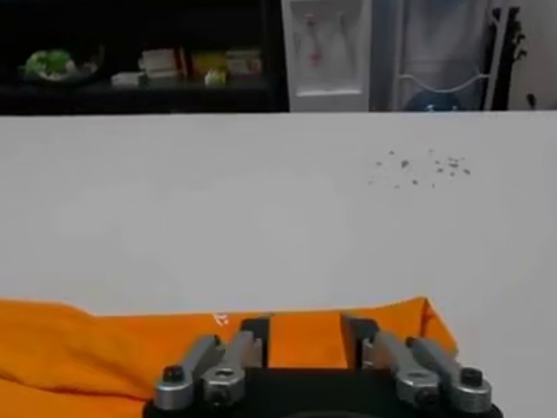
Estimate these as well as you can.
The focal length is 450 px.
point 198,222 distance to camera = 47 cm.
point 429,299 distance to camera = 35 cm.
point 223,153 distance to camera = 60 cm.
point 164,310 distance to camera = 37 cm.
